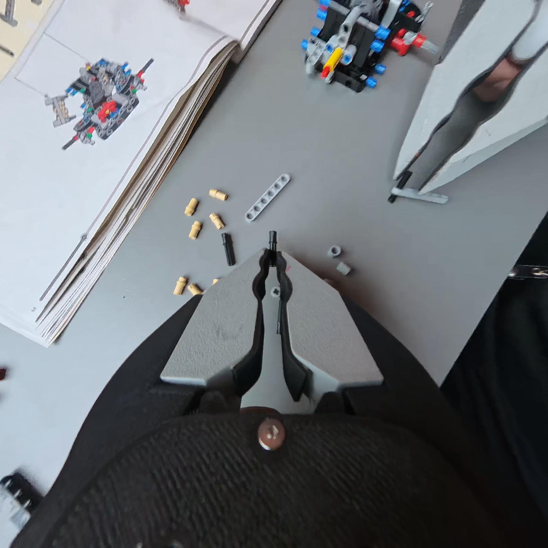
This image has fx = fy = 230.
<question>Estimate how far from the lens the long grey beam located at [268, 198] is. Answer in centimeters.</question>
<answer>17.3 centimeters</answer>
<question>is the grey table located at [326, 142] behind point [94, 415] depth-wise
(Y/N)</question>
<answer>Y</answer>
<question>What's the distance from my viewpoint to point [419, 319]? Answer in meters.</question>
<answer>0.168 meters</answer>
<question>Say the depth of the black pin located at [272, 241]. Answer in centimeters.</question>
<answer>14.8 centimeters</answer>
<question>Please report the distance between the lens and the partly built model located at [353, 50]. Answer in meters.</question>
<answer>0.174 meters</answer>
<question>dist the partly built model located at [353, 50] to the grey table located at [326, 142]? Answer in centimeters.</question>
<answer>6.5 centimeters</answer>
